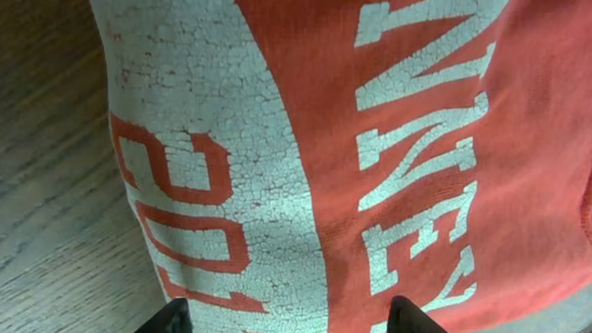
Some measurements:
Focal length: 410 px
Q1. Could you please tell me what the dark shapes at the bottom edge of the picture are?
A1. The gripper's fingertips

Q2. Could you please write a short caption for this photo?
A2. A red cloth with cracked white printing lies on a wooden surface beneath a gripper.

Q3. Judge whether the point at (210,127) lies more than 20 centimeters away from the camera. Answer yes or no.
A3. no

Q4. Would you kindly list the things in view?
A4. A red and white printed cloth, a wood-grain surface and two dark gripper tips are in view.

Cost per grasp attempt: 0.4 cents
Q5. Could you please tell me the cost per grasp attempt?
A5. 0.4 cents

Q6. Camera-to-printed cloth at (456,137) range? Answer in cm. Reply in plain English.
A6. Maybe 10 centimeters.

